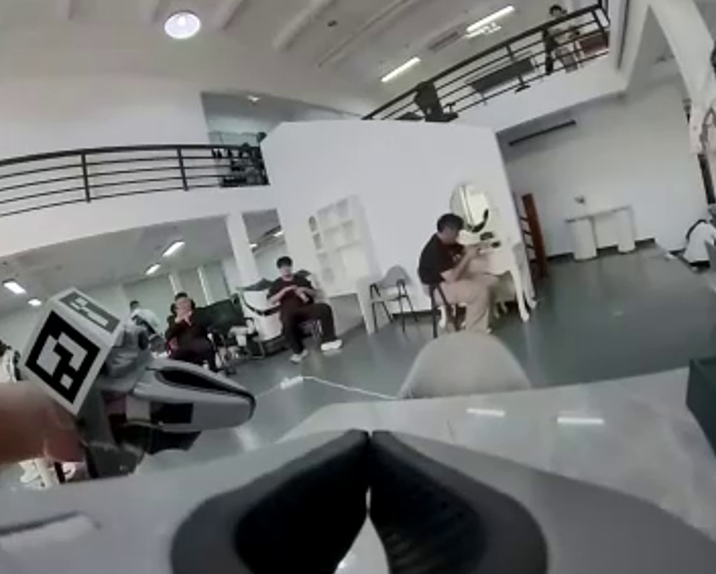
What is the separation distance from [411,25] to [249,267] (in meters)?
6.981

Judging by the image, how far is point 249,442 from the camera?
2.144m

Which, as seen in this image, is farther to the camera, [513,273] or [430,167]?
[430,167]

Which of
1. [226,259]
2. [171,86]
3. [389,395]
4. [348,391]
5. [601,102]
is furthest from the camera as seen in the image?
[226,259]

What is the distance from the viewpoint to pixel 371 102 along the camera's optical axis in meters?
8.285

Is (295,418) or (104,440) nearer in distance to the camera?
(104,440)

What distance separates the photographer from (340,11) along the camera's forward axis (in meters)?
5.284

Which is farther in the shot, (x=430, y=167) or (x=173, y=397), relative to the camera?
(x=430, y=167)

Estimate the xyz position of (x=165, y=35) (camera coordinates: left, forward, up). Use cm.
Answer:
(381.4, 438.5, 487.5)

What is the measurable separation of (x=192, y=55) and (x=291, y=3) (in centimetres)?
231.6

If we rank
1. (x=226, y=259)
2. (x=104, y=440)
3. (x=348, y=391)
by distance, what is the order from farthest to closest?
1. (x=226, y=259)
2. (x=348, y=391)
3. (x=104, y=440)

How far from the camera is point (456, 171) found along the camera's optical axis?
135.84 inches

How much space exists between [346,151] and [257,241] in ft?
12.413

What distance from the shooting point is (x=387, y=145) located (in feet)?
12.820

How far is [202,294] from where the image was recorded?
7617mm

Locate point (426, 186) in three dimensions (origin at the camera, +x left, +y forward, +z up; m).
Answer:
(-0.869, 3.738, 1.289)

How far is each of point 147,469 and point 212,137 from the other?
6296mm

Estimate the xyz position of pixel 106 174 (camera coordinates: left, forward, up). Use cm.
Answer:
(390.4, 382.5, 171.5)

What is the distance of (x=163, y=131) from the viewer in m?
4.548

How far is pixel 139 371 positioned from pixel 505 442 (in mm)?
517

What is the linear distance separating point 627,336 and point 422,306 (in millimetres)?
2588

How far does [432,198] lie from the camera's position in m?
3.737

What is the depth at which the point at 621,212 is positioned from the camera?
13.737 feet
